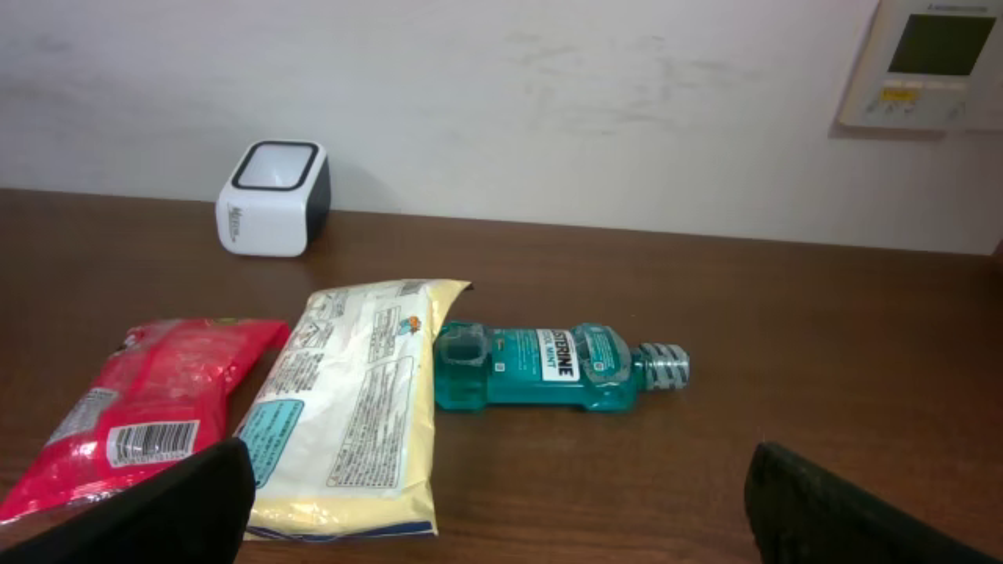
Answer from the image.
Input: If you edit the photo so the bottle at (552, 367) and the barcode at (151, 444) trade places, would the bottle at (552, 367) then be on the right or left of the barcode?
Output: left
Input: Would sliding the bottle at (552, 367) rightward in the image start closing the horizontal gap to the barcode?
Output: no
